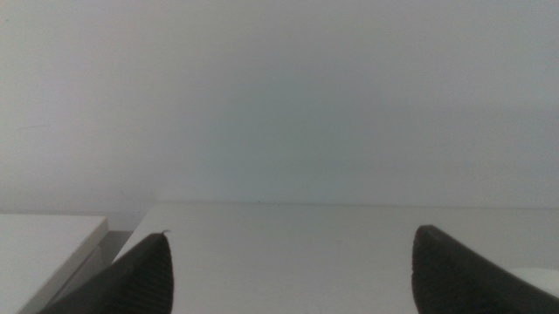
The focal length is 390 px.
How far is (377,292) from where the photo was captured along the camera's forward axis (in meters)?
0.443

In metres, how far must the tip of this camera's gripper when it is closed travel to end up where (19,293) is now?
0.434

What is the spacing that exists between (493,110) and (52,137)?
27.05 inches

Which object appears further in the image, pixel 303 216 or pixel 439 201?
pixel 439 201

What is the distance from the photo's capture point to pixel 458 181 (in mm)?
648

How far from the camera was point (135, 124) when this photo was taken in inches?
24.39

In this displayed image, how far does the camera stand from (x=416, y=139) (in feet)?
2.048

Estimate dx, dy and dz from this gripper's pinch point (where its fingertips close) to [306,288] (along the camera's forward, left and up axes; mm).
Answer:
(331, -22, -119)

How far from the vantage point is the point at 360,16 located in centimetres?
56.4

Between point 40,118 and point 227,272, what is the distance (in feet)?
1.295

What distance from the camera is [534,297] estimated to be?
77 millimetres

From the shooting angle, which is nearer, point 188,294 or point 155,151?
point 188,294

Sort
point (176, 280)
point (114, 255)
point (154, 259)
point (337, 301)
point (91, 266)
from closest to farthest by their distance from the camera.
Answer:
point (154, 259) → point (337, 301) → point (176, 280) → point (91, 266) → point (114, 255)

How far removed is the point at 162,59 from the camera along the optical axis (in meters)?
0.586

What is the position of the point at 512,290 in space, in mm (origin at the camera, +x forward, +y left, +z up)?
(80, -46, -27)

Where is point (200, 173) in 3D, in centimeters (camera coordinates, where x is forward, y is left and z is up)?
(64.6, 13.6, -2.3)

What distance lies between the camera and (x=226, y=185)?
0.653 meters

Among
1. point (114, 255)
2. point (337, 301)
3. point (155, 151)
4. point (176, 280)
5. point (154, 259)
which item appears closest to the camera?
point (154, 259)

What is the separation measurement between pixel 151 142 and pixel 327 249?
1.058 ft

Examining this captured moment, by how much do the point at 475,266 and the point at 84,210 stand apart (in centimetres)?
69.5

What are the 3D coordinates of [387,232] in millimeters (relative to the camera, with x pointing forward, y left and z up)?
(575, -150, -107)

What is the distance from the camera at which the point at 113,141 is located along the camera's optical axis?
2.064 feet

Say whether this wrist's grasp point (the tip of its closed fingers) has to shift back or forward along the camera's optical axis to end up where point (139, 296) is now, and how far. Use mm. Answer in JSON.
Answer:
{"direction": "back", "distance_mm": 25}

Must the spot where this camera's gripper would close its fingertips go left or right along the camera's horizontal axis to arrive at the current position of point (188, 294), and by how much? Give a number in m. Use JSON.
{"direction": "left", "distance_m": 0.109}

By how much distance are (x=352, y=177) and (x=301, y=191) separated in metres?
0.086

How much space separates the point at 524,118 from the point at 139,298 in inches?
26.16
